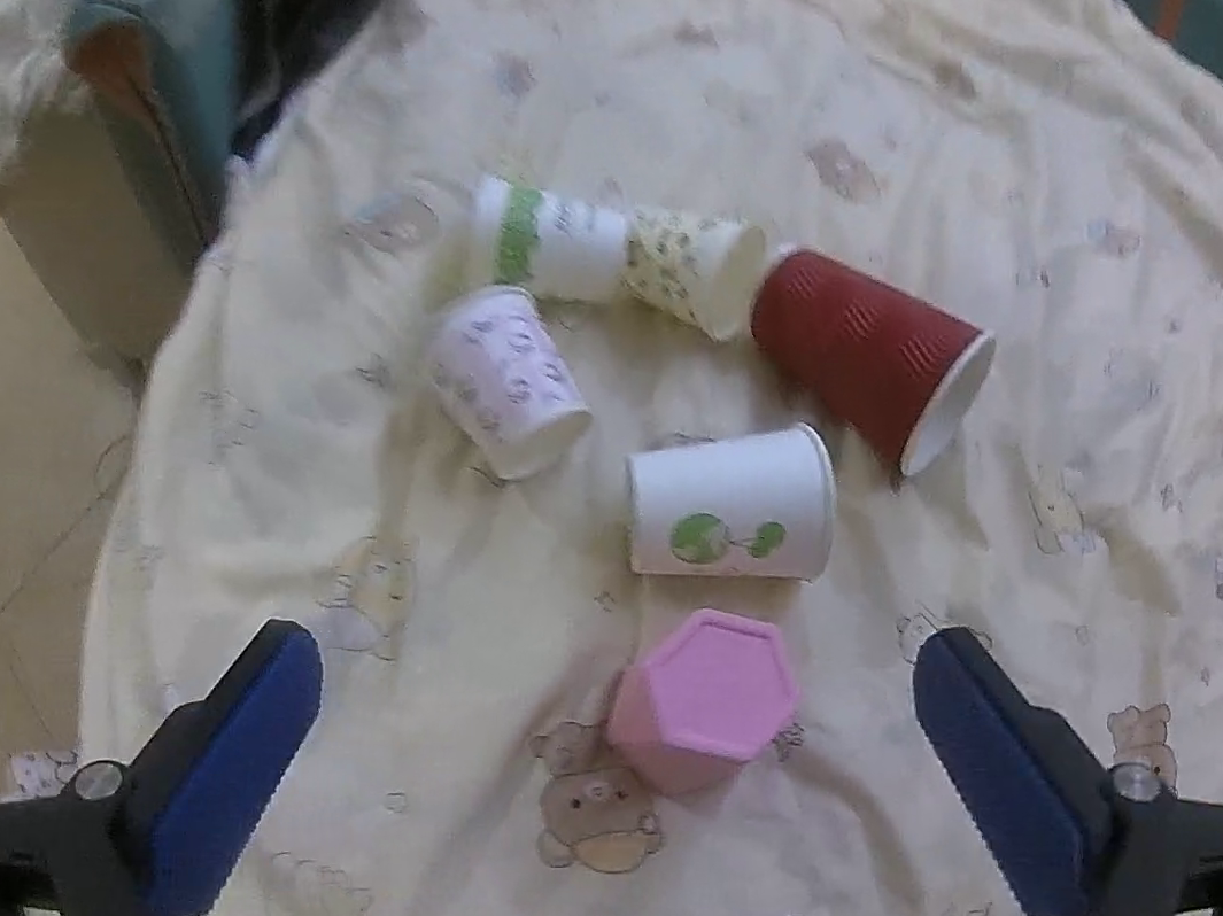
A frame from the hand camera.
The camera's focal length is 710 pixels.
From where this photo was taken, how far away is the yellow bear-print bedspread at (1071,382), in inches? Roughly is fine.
15
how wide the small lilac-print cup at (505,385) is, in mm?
61
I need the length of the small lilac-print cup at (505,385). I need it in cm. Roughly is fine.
9
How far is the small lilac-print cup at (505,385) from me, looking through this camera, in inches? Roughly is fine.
12
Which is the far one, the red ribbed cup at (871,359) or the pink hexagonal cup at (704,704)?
red ribbed cup
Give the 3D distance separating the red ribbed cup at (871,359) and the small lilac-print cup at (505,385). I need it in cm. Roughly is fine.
17
